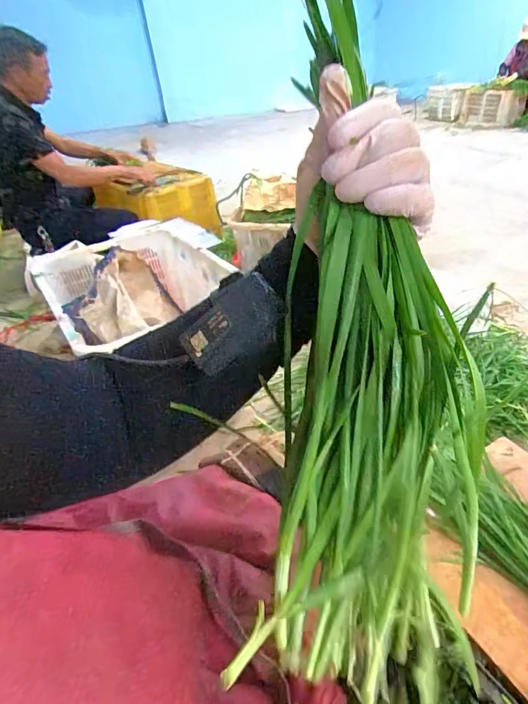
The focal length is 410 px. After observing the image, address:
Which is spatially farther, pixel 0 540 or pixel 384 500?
pixel 384 500

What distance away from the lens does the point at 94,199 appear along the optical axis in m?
1.913

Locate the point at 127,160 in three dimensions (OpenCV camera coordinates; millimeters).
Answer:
(-618, -894, 1946)

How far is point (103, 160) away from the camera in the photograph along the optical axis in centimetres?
192.8

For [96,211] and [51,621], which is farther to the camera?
[96,211]

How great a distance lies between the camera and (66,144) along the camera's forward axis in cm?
197.5

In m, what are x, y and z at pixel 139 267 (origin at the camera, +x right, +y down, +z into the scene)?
(-0.356, -0.255, 1.240)

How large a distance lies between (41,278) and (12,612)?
4.025 feet

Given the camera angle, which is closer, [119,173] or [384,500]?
[384,500]

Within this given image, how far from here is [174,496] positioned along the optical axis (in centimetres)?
45.3

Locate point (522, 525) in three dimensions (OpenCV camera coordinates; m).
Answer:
(0.361, 0.239, 0.533)

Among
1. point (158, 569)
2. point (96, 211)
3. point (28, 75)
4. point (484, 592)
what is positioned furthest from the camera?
point (96, 211)

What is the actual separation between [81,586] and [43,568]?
0.080 ft

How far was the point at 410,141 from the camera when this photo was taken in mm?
237

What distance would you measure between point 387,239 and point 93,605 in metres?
0.264

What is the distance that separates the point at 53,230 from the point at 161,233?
966 millimetres

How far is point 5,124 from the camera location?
1.818 meters

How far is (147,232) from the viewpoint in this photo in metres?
1.449

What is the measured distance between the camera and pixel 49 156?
5.847 ft

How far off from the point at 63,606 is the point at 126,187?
1864mm

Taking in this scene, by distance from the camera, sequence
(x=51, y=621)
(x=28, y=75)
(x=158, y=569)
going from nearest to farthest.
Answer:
(x=51, y=621) < (x=158, y=569) < (x=28, y=75)

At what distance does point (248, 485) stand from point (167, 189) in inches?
65.03

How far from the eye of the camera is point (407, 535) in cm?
22.6
